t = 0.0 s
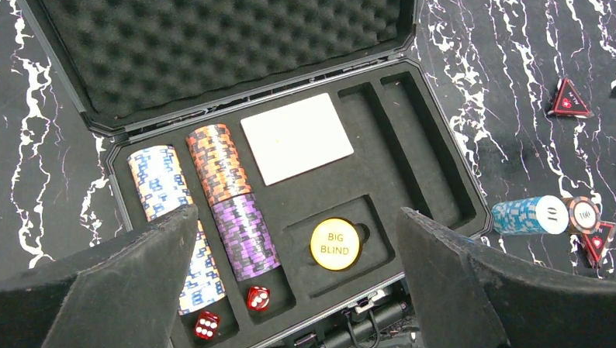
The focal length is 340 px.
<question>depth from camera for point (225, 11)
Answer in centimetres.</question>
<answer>29.0</answer>
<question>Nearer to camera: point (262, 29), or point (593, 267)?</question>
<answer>point (262, 29)</answer>
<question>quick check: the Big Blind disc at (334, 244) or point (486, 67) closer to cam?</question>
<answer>Big Blind disc at (334, 244)</answer>
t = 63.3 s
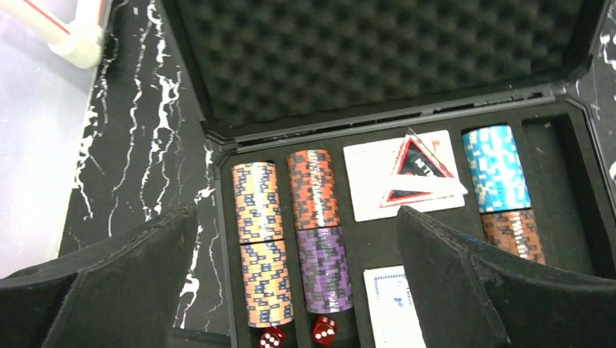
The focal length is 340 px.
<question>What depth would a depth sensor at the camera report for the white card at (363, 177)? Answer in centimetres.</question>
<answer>28.8</answer>
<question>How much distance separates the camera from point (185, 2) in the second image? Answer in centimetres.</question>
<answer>25.5</answer>
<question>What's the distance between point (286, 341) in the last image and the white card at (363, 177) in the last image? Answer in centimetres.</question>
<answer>16.0</answer>
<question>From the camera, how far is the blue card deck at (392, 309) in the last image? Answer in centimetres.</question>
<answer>26.9</answer>
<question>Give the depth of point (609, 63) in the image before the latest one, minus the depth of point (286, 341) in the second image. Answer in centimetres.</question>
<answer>21.7</answer>
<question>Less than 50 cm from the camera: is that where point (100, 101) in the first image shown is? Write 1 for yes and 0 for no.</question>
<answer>1</answer>
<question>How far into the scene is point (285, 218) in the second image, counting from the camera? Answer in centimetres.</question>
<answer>29.5</answer>
